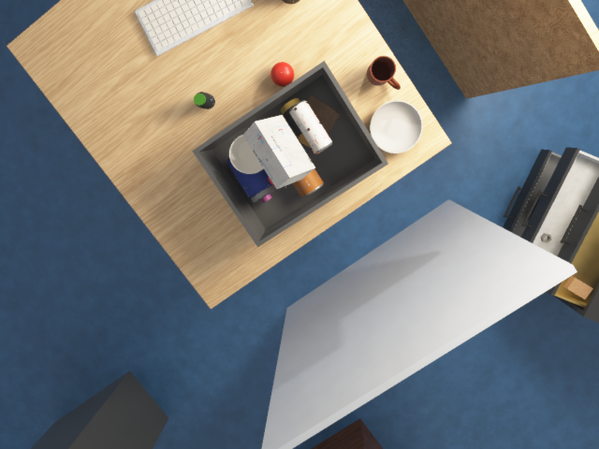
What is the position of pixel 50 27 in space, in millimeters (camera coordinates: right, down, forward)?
(-696, -550, 1379)

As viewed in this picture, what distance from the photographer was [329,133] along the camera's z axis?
1401 millimetres

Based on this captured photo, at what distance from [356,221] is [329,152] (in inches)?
33.59

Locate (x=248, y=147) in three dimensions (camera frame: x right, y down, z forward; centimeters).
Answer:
(-13.3, -20.2, 129.0)

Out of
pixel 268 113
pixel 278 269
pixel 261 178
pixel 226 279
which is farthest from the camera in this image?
pixel 278 269

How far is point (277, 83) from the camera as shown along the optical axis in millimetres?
1341

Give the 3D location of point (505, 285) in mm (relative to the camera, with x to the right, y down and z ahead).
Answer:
(512, 152, 1226)

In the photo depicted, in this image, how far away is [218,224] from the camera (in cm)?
146.6

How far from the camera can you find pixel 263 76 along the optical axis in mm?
1381

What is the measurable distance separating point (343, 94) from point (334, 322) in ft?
2.813

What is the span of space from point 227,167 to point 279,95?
11.88 inches

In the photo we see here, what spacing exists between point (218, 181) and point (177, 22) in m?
0.460

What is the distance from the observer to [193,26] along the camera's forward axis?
1348mm

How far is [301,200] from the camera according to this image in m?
1.440

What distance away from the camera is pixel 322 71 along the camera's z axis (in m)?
1.295

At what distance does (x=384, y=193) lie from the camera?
2196 mm

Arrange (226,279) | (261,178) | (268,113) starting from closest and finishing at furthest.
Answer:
(261,178) < (268,113) < (226,279)

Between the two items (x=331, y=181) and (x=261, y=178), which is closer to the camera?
(x=261, y=178)

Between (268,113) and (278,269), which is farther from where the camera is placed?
(278,269)

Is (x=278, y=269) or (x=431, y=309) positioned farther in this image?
(x=278, y=269)

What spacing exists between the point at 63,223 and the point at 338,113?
1.539 m

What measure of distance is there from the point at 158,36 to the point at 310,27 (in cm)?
41.7

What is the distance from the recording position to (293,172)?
1181mm
